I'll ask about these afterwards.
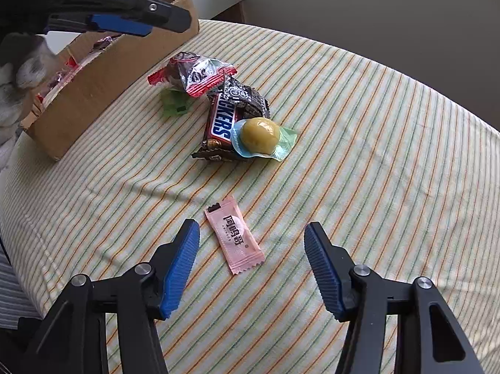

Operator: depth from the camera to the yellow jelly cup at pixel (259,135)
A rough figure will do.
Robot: 14 cm
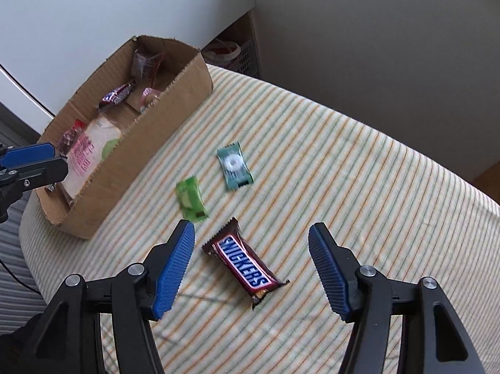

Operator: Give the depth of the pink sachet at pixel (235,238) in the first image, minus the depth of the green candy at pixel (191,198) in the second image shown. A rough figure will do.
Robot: -9 cm
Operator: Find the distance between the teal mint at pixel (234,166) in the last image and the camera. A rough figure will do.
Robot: 23 cm
